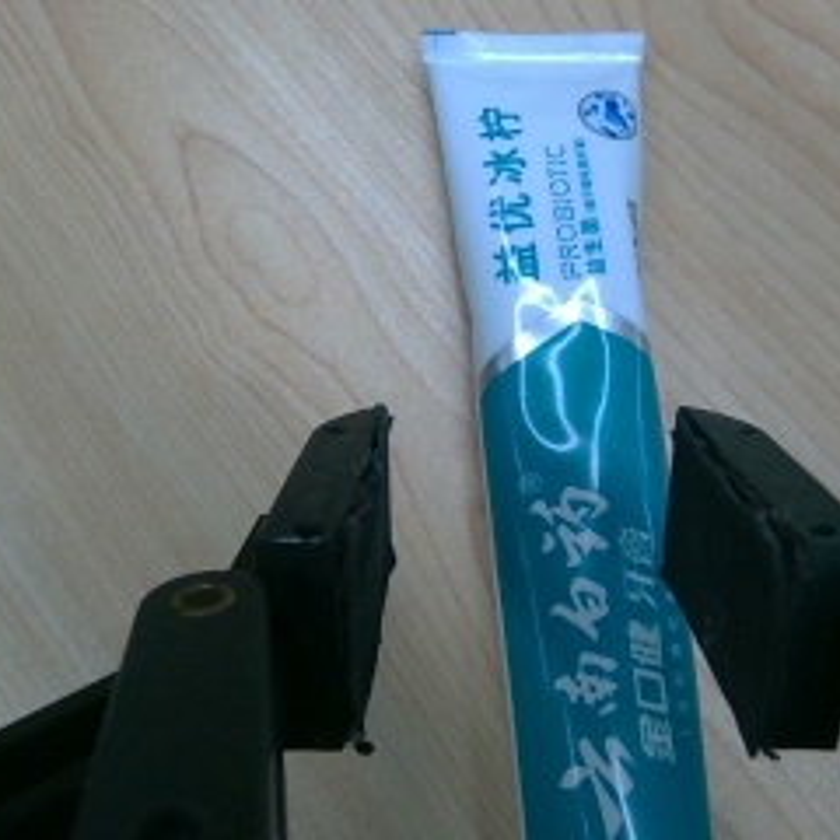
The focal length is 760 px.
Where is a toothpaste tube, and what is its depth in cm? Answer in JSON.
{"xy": [533, 92], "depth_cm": 14.9}
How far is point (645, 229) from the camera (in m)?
0.160
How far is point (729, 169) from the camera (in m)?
0.163
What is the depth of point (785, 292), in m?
0.159
